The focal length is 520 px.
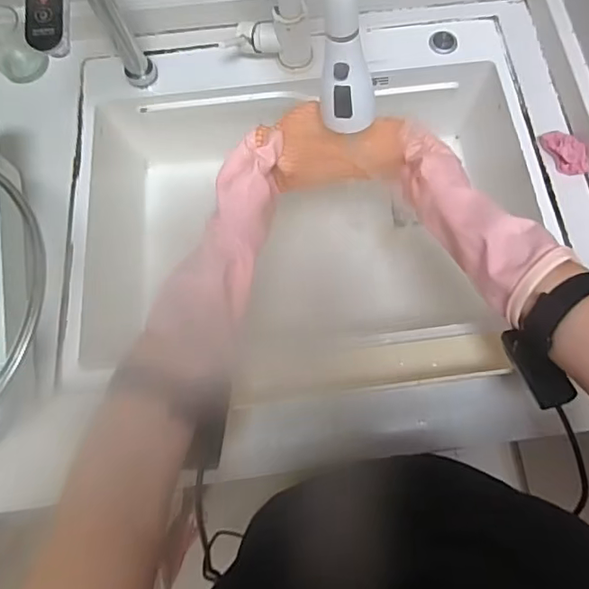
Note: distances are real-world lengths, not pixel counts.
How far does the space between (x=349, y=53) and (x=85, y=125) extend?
44.7cm

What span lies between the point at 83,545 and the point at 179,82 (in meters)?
0.587

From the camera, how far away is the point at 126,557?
330mm

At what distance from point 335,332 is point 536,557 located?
0.431 metres

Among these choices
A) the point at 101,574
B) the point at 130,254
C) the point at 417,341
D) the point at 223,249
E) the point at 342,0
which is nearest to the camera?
the point at 101,574

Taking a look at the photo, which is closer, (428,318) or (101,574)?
(101,574)

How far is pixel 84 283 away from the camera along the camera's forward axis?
66.3 centimetres

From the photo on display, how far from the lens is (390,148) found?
20.69 inches

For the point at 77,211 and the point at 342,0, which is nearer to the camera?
the point at 342,0

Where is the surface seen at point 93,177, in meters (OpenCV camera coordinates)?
(-0.261, -0.160, 0.688)

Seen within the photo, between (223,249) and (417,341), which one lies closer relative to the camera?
(223,249)

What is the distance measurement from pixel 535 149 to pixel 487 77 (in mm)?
137

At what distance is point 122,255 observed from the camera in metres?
0.774

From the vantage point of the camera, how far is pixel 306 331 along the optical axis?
0.821 metres

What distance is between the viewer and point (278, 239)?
815mm

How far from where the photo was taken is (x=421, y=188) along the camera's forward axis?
526 millimetres

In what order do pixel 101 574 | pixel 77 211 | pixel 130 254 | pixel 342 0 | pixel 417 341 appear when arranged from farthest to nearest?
pixel 130 254
pixel 77 211
pixel 417 341
pixel 342 0
pixel 101 574

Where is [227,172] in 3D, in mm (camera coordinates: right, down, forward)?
(-60, -116, 471)

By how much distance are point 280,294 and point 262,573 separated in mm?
366

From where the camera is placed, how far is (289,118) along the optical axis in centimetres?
48.1

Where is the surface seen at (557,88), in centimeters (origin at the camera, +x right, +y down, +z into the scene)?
(35.8, -27.9, 63.8)

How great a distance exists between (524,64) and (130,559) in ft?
2.278

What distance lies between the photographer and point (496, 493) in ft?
1.471
